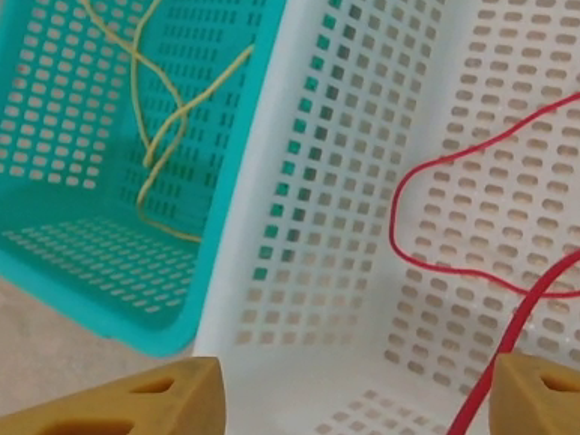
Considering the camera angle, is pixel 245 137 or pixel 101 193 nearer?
pixel 245 137

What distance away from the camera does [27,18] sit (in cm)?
43.8

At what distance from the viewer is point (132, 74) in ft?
1.600

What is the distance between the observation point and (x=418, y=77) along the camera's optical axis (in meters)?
0.319

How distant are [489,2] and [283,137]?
0.479 ft

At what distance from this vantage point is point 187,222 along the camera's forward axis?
446mm

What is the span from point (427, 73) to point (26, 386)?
44.5 cm

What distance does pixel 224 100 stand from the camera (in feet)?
1.425

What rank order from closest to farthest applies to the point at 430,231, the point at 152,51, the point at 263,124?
the point at 263,124 → the point at 430,231 → the point at 152,51

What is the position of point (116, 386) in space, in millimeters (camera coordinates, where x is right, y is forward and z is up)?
(-23, 85, -23)

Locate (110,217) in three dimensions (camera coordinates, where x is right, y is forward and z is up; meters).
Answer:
(-0.140, 0.483, 0.001)

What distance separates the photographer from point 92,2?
1.514ft

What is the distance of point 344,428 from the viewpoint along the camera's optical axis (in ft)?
0.961

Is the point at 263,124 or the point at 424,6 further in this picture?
the point at 424,6

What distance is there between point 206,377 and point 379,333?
0.262 m

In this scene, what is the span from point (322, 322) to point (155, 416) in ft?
0.817

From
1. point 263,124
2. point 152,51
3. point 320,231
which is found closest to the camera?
point 263,124

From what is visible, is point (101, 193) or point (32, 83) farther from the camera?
point (101, 193)

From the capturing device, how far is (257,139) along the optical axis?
27.7cm

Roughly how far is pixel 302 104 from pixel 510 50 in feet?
0.401

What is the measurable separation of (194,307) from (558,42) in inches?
8.95

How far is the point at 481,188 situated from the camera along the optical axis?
0.309m

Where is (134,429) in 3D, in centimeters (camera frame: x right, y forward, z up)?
(-1.8, 7.4, -2.5)
